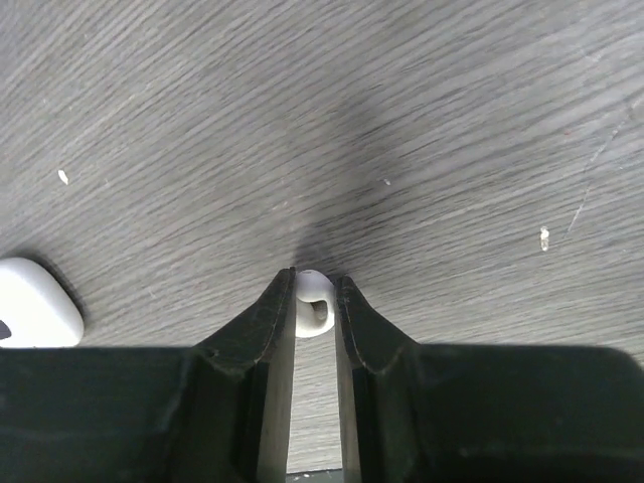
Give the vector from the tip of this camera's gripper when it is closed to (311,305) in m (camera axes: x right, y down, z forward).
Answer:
(-0.002, 0.007, 0.005)

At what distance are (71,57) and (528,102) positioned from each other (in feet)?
0.499

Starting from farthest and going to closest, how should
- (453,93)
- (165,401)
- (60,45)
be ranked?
(60,45)
(453,93)
(165,401)

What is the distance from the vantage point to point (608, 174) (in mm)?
114

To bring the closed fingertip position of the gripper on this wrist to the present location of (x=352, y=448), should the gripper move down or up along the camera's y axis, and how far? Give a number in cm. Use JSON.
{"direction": "down", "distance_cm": 2.0}

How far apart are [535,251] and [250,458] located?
0.110 meters

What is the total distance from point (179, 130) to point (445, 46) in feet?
0.303

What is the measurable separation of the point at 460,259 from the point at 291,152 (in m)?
0.069

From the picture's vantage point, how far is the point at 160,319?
187 millimetres

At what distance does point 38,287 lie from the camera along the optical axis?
0.586ft

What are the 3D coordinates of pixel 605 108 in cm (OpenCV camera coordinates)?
(7.7, -3.6, 10.7)

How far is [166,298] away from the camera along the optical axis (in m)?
0.180

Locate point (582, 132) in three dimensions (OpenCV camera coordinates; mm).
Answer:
(74, -31, 111)

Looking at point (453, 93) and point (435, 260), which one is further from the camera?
point (435, 260)

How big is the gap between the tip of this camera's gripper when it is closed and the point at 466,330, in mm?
59

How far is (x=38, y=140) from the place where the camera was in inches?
6.20

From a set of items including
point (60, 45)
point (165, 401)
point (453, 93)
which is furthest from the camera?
point (60, 45)

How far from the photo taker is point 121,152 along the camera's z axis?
0.151 m

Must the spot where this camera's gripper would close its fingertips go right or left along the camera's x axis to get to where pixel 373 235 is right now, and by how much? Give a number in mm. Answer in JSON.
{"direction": "right", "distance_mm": 21}

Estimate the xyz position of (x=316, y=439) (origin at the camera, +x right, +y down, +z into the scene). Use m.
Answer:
(-0.004, 0.101, 0.200)

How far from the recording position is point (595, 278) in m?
0.129

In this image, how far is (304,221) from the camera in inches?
5.72

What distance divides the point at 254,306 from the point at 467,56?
9.1cm

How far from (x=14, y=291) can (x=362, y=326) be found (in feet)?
0.549

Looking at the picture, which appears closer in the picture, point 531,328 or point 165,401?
point 165,401

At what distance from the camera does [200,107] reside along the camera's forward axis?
0.442 ft

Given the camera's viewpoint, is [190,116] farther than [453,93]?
Yes
